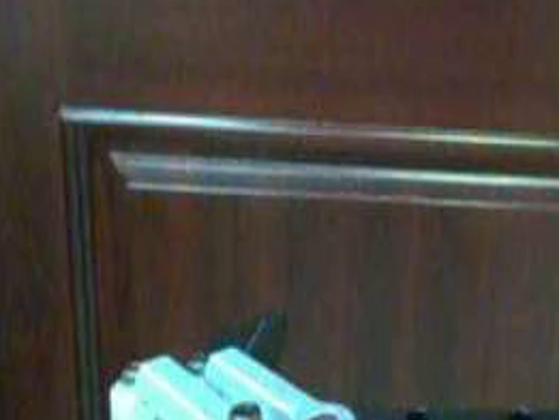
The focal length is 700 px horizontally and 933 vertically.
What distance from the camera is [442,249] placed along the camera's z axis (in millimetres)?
558

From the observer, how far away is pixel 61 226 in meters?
0.586

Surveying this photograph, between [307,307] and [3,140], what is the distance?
0.814 feet

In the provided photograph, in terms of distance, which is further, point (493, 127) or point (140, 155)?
point (140, 155)

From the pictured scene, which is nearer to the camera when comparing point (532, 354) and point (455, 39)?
point (455, 39)

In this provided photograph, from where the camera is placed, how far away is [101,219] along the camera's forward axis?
581 mm

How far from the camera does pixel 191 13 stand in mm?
523

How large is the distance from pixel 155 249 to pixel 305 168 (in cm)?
12.9

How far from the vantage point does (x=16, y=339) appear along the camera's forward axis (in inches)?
24.40

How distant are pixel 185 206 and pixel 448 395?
0.819ft

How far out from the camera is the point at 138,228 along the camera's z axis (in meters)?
0.580

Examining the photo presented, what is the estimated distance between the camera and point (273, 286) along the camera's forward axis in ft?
1.914

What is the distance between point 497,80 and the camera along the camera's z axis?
20.11 inches

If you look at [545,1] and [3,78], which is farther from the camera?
[3,78]

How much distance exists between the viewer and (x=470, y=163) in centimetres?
53.4

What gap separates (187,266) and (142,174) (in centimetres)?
6.6

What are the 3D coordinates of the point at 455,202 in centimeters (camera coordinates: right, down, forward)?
(14.0, -0.4, 54.5)

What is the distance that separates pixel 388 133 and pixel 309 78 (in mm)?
69

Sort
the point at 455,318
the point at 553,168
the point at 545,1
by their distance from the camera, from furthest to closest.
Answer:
the point at 455,318
the point at 553,168
the point at 545,1

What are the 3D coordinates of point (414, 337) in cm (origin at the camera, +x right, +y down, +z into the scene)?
(11.3, 8.0, 58.5)

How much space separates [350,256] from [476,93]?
0.465 ft

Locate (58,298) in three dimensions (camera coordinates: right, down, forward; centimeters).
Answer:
(-16.9, 5.0, 60.5)

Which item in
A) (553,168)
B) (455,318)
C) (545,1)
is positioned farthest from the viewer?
(455,318)
